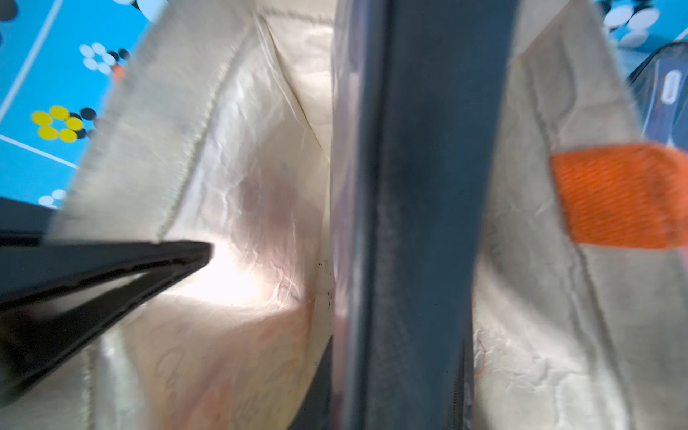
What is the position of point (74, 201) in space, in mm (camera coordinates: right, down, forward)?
(-99, -3, 85)

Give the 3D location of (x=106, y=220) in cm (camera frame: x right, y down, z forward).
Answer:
(-9.5, 0.3, 9.2)

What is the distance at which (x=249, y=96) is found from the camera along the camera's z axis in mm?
125

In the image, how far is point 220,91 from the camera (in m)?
0.11

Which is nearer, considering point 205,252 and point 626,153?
point 626,153

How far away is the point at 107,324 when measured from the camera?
3.85 inches

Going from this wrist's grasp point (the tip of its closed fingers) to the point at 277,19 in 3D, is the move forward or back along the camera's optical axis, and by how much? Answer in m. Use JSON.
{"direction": "forward", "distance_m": 0.020}

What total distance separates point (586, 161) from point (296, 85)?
0.499 feet

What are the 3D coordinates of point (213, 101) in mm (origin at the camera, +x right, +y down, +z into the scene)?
(-66, -47, 111)

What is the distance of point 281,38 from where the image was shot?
0.12 meters

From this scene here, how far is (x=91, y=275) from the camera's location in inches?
3.27

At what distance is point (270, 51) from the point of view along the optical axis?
12.6 centimetres

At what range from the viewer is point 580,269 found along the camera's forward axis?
9.2 cm

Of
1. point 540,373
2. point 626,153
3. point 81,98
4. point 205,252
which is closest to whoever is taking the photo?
point 626,153

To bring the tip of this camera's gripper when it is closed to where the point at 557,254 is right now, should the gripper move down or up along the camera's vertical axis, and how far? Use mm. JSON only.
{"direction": "up", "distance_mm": 34}

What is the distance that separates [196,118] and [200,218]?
0.04 meters

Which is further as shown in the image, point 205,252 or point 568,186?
point 205,252

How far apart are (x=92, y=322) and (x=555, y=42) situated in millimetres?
206

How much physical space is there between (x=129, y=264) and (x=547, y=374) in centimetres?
17.7

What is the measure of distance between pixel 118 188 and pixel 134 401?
0.10m

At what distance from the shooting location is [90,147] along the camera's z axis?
0.280 feet

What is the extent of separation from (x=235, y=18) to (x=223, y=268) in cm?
12.6

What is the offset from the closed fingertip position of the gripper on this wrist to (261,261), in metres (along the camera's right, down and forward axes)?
(-0.070, -0.016, 0.085)

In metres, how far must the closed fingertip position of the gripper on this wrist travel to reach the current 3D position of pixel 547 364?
0.08

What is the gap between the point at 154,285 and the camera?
109 mm

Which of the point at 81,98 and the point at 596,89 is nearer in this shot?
the point at 596,89

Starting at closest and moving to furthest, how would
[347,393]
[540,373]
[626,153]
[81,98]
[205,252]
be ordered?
[347,393] < [626,153] < [540,373] < [205,252] < [81,98]
